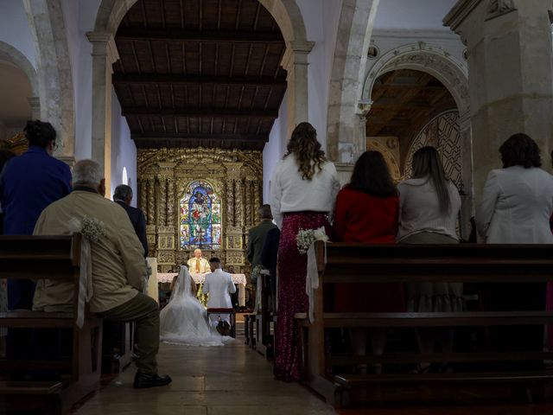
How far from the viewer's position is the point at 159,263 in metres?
22.2

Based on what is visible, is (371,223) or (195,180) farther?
(195,180)

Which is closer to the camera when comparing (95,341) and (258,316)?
(95,341)

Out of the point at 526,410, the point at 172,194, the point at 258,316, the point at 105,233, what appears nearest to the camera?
the point at 526,410

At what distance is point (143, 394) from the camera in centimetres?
401

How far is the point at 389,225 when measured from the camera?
4.43m

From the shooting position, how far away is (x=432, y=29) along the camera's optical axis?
43.8 feet

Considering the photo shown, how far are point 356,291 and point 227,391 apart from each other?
101 cm

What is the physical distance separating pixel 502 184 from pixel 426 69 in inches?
386

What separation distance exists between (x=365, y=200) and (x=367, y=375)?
1.27m

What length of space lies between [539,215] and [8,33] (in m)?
10.7

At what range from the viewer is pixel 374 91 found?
17656mm

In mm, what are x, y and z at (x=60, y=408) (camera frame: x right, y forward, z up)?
(-986, 3182, -918)

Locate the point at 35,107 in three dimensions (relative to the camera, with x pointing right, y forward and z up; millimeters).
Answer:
(-4260, 12320, 1767)

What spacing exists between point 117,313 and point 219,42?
33.3 feet

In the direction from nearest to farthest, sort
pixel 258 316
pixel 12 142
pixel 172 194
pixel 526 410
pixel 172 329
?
pixel 526 410 → pixel 258 316 → pixel 172 329 → pixel 12 142 → pixel 172 194

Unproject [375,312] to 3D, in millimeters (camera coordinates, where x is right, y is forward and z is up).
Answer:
(596, 4191, -632)

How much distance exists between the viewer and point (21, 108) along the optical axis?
17.6 meters

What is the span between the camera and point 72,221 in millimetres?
3795

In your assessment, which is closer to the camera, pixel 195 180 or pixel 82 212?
pixel 82 212

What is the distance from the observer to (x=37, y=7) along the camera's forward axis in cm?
931

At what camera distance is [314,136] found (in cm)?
468

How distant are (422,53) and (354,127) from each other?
3.38 m
